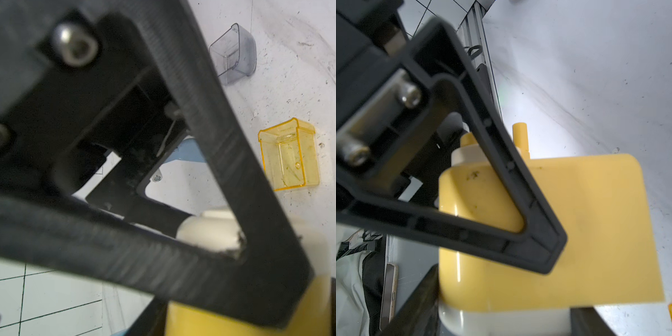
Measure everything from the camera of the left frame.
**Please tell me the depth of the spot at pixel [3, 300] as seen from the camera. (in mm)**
Roughly 594 millimeters from the viewpoint.

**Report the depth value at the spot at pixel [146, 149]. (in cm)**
Depth: 11.8 centimeters.

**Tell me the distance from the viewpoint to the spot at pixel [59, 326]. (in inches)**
Close to 24.1 inches.

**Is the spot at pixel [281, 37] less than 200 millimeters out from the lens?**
no

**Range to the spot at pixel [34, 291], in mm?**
That's 615 millimeters.

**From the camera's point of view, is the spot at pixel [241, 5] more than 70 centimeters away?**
no

